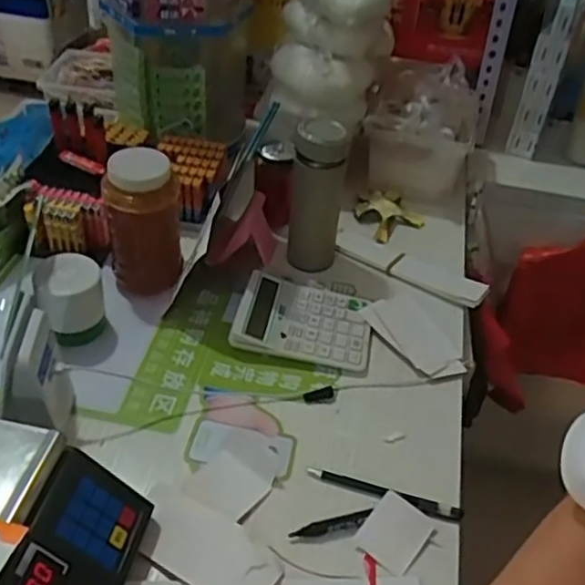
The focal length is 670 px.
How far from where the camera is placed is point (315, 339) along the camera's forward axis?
0.800 meters

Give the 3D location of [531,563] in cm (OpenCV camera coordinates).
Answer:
(12.3, 13.9, 34.5)

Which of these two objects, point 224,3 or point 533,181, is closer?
point 224,3

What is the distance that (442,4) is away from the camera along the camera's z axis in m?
0.960

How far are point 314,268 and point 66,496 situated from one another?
45.7cm

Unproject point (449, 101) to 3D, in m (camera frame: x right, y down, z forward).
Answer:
(0.235, -0.285, 1.001)

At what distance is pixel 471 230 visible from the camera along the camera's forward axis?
112.8 centimetres

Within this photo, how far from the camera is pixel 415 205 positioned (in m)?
1.015

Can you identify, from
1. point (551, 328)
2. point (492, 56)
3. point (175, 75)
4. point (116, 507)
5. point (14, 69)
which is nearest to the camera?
point (116, 507)

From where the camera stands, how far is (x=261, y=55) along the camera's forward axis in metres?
1.058

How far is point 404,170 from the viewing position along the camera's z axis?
3.257 feet

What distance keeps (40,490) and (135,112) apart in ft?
1.979

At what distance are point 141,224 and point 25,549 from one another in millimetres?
391

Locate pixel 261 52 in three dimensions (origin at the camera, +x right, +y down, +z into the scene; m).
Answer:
(-0.048, -0.375, 1.053)

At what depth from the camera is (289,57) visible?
2.964 feet

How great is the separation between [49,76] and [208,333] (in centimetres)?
69.2

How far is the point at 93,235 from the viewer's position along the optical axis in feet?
2.894

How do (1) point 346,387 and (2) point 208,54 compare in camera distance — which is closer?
(1) point 346,387

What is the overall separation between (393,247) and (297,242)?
0.146 m

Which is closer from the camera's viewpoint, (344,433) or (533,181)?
(344,433)

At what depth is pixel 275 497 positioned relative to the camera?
2.172 feet

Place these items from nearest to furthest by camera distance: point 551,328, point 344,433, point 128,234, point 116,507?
point 116,507
point 344,433
point 128,234
point 551,328

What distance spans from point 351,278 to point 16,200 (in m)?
0.435
